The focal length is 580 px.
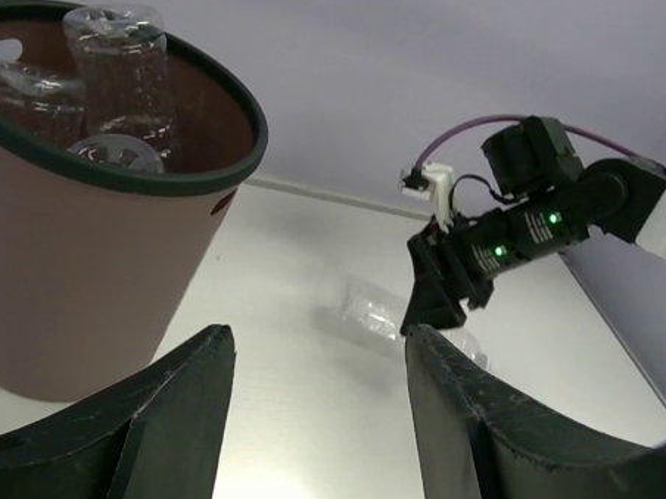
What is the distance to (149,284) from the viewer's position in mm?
382

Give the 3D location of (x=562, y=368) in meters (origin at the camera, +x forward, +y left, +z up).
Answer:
(0.786, -0.318, -0.166)

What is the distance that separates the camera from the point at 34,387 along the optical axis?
0.43 metres

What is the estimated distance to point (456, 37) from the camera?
768 mm

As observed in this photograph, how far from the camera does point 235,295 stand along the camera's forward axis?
2.033 ft

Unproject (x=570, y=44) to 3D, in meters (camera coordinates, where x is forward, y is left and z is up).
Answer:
(0.818, -0.337, 0.289)

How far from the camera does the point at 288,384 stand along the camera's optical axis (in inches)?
22.00

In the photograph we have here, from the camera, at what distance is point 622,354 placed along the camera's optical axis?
88.7 cm

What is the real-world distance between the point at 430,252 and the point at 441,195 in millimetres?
58

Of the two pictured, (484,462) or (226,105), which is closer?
(484,462)

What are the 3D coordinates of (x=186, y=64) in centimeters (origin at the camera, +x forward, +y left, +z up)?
(44.0, 11.0, 13.9)

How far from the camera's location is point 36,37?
40.1 centimetres

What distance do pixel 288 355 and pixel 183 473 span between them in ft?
1.61

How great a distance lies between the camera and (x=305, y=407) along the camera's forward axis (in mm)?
550

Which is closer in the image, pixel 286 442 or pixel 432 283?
pixel 286 442

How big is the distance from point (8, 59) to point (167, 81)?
0.344ft

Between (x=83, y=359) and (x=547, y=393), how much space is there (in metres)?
0.57

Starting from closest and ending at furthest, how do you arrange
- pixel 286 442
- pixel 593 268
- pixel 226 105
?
pixel 226 105, pixel 286 442, pixel 593 268

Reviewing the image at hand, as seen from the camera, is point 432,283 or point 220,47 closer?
point 432,283

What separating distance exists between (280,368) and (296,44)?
402mm

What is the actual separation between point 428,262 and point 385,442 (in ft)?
0.60

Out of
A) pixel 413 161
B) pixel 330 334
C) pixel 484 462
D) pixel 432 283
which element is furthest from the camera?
pixel 413 161

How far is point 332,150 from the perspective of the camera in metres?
0.84
